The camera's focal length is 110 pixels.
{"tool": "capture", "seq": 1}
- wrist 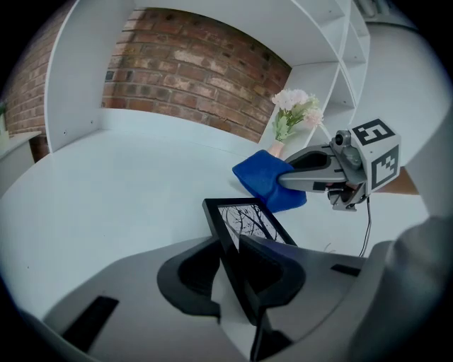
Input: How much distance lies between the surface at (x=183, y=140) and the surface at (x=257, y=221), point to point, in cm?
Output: 38.2 cm
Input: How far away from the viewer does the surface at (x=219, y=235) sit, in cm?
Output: 12.3 cm
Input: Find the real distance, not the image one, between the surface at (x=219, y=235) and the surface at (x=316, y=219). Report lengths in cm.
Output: 30.0 cm
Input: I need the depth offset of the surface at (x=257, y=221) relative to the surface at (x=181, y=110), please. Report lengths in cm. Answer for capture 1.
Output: -21.9 cm
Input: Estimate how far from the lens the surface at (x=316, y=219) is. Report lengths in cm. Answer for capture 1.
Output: 25.2 cm
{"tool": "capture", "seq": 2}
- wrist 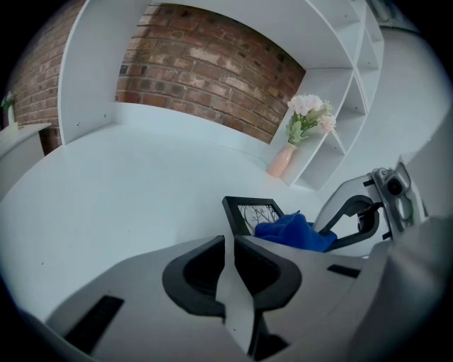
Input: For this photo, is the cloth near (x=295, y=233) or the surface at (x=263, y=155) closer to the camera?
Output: the cloth near (x=295, y=233)
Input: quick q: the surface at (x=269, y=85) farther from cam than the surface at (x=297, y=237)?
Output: yep
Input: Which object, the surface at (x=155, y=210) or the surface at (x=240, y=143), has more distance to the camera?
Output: the surface at (x=240, y=143)
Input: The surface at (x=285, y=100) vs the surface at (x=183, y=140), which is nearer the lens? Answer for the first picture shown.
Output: the surface at (x=285, y=100)
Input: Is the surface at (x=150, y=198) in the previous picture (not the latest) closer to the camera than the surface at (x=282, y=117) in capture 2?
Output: yep
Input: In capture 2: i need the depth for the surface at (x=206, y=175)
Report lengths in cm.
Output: 21.5 cm
